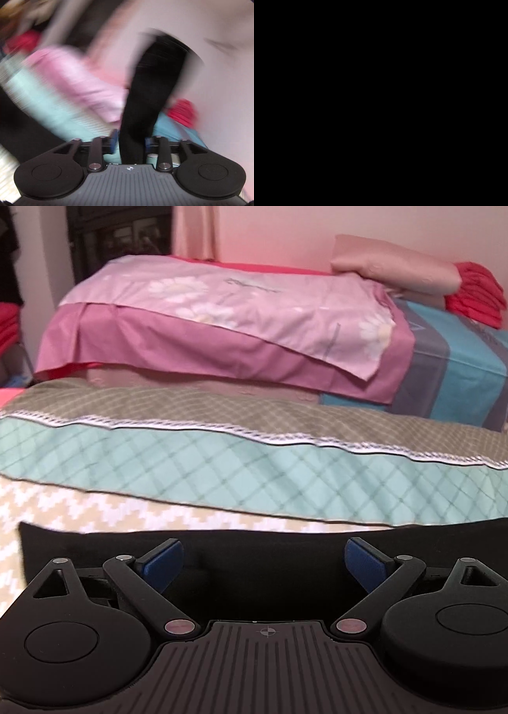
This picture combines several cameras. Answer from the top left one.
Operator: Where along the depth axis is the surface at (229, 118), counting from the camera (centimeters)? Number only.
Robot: 84.8
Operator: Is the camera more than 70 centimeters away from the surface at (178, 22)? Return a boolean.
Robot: True
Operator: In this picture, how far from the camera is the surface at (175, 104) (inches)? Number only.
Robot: 50.6
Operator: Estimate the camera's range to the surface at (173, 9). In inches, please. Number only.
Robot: 44.7
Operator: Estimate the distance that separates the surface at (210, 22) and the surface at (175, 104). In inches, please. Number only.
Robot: 50.7
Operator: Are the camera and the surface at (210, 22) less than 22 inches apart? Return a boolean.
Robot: False
